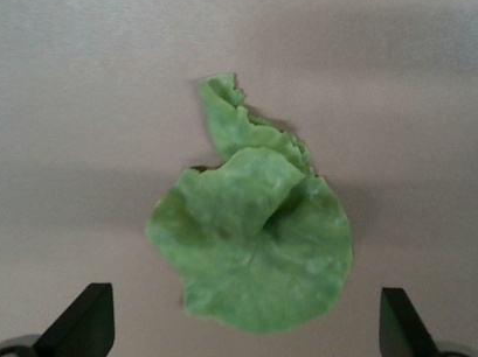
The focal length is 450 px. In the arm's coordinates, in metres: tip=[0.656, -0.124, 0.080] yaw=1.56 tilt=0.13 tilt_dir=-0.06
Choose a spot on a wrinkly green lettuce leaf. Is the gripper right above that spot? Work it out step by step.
Wrinkly green lettuce leaf: pixel (253, 231)
Spot straight below the gripper: (256, 233)
Offset right in the image: about -0.001 m
Offset up in the image: about 0.001 m
Image right, in the arm's axes = (cos(yaw), sin(yaw)) = (cos(1.56), sin(1.56)) = (0.011, 1.000)
Image up, in the arm's axes = (-sin(yaw), cos(yaw)) = (-1.000, 0.011)
Move = offset right * image right + offset up * image up = -0.001 * (0.011, 1.000) + 0.001 * (-1.000, 0.011) = (-0.001, -0.001) m
New position = tip + move = (0.656, -0.124) + (-0.001, -0.001) = (0.655, -0.125) m
Distance to move = sqrt((-0.001)^2 + (-0.001)^2) = 0.001 m
Lined up (within 0.02 m)? 0.001 < 0.02, so yes
